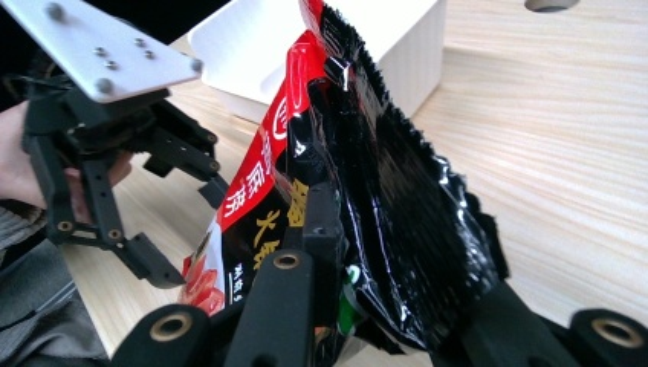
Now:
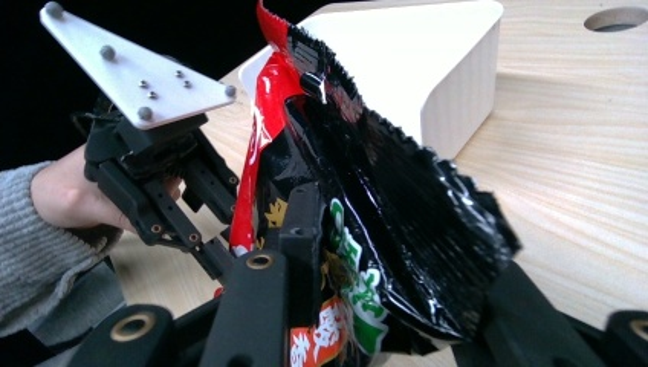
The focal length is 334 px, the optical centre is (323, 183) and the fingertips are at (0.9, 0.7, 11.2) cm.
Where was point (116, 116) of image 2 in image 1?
[61, 83]
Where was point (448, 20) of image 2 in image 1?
out of view
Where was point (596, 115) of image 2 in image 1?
[530, 89]
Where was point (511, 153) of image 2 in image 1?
[454, 123]
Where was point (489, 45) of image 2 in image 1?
[437, 18]
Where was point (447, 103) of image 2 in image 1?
[395, 73]
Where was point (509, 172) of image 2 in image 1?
[451, 140]
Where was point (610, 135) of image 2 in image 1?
[540, 108]
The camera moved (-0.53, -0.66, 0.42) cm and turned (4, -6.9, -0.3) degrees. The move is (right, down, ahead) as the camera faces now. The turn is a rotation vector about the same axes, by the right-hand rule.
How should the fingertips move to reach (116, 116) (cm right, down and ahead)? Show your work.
Match in image 1: (61, 83)
Lens distortion: small
Corrected for the turn = (61, 83) rotated by (-4, 6.9, 0.3) degrees = (125, 114)
Shift in x = 125 - 116 = 9 px, too small to triangulate
Depth by eye ≈ 19.0 cm
Right of the camera = (x - centre x) · depth / focal length = (116 - 323) · 19.0 / 334 = -11.8 cm
Down from the camera = (y - centre y) · depth / focal length = (116 - 183) · 19.0 / 334 = -3.8 cm
Offset = (right, down, depth) - fingertips = (-11.8, -3.8, 19.0) - (0.9, 0.7, 11.2) = (-12.7, -4.5, 7.8) cm
Between the fingers? no
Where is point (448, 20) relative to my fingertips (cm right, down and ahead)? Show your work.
Match in image 1: out of view, so can't triangulate
Depth by eye ≈ 28.1 cm
Right of the camera = (x - centre x) · depth / focal length = (448 - 323) · 28.1 / 334 = 10.5 cm
Down from the camera = (y - centre y) · depth / focal length = (20 - 183) · 28.1 / 334 = -13.7 cm
Offset = (right, down, depth) - fingertips = (10.5, -13.7, 28.1) - (0.9, 0.7, 11.2) = (9.6, -14.4, 16.9) cm
Between the fingers? no
